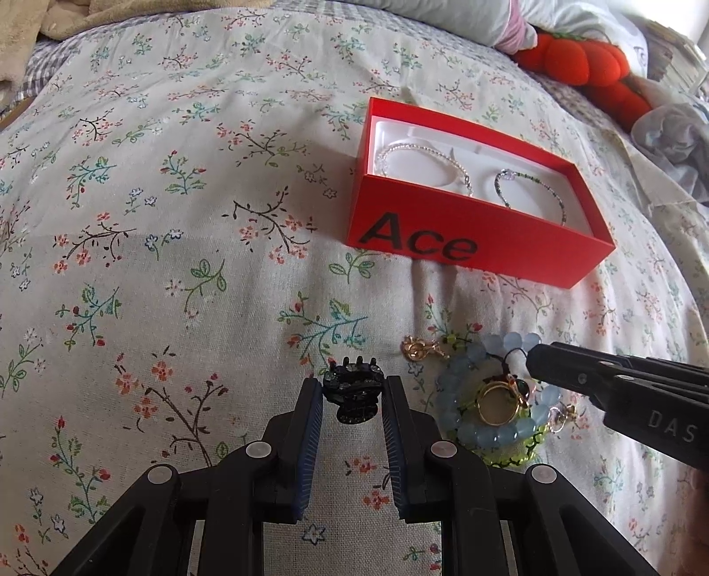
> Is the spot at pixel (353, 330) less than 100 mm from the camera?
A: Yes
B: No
B
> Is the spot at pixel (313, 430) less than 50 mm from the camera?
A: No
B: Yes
A
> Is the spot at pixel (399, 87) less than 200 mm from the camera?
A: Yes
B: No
B
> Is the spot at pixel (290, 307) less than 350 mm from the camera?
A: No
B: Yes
B
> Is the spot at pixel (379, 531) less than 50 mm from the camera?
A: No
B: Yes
A
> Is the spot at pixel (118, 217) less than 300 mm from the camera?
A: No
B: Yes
B
